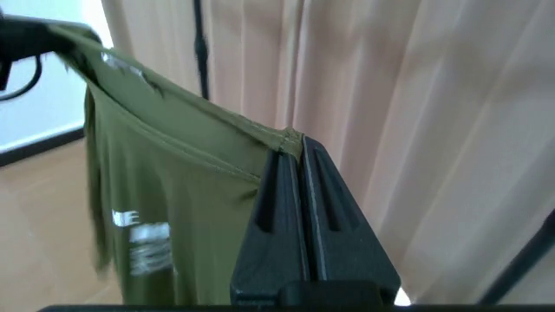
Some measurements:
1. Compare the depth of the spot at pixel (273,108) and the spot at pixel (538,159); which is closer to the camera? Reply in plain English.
That would be the spot at pixel (538,159).
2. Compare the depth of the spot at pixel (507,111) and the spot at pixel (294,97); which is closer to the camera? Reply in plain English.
That would be the spot at pixel (507,111).
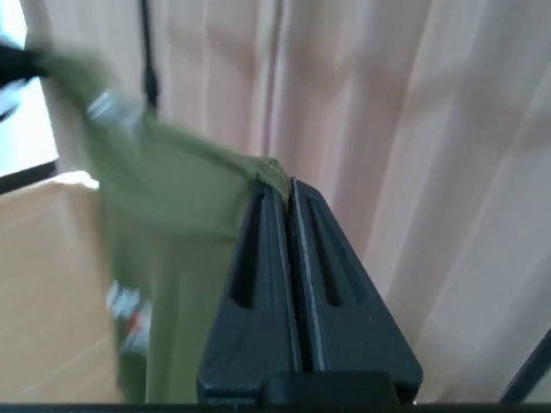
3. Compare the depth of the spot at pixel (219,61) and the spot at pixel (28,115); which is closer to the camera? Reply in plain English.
That would be the spot at pixel (219,61).
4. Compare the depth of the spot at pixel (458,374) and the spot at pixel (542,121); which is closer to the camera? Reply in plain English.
That would be the spot at pixel (542,121).
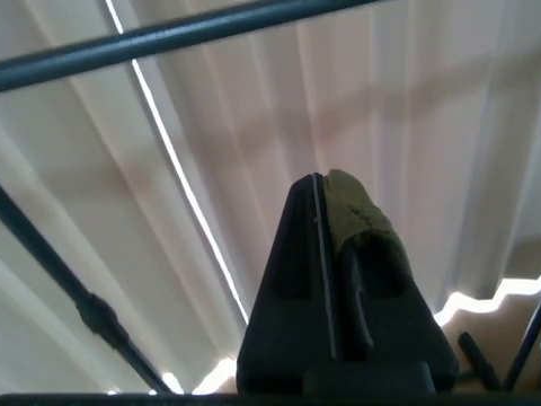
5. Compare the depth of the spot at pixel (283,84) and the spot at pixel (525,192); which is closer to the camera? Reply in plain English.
That would be the spot at pixel (283,84).
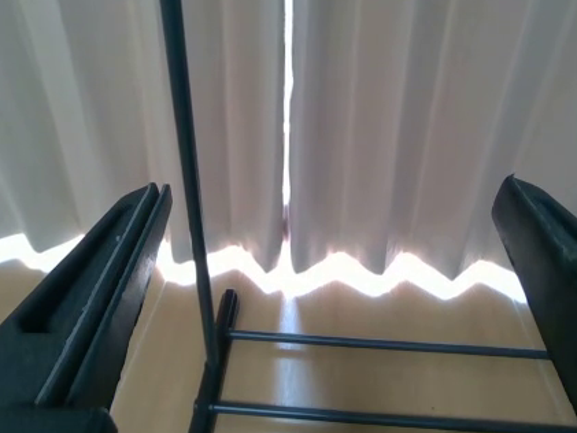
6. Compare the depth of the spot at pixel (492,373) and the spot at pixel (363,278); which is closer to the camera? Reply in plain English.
That would be the spot at pixel (492,373).
